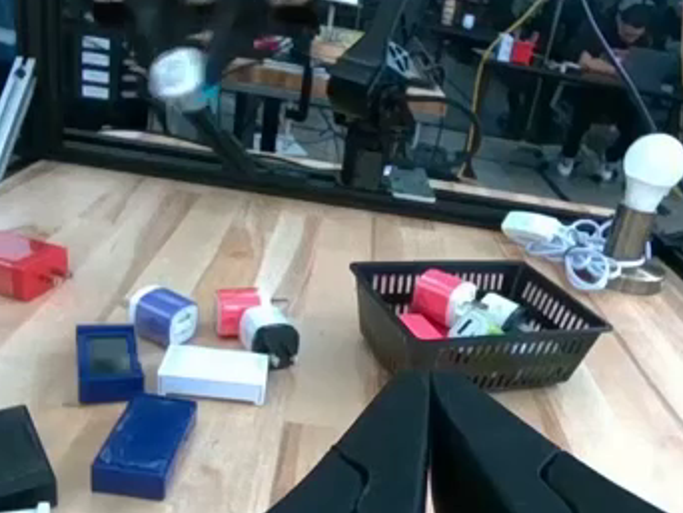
Comparing distances from the fingertips to the red charger block at (10, 264) and to the blue block at (134, 458), the shorter one belongs to the blue block.
